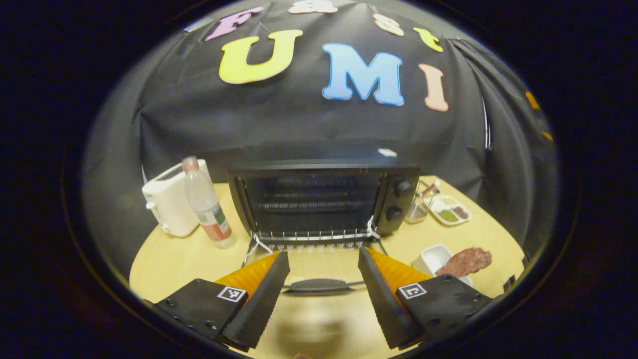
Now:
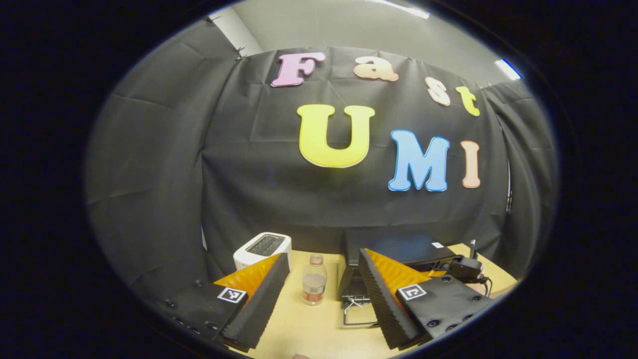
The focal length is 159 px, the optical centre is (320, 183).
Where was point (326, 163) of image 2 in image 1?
[245, 78]
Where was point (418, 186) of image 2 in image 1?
[364, 96]
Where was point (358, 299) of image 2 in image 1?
[262, 238]
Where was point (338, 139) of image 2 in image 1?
[259, 57]
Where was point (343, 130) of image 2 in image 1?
[265, 51]
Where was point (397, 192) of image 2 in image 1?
[336, 101]
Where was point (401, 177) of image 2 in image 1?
[339, 84]
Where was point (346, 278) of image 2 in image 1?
[234, 201]
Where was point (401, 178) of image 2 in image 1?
[339, 85]
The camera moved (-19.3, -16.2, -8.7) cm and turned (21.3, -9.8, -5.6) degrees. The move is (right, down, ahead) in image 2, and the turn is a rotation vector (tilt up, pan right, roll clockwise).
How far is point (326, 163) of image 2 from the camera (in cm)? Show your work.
Match in image 1: (245, 78)
Lens distortion: too large to triangulate
Depth by eye ≈ 65.8 cm
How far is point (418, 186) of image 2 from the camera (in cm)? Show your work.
Match in image 1: (364, 96)
Lens distortion: too large to triangulate
Depth by eye ≈ 66.1 cm
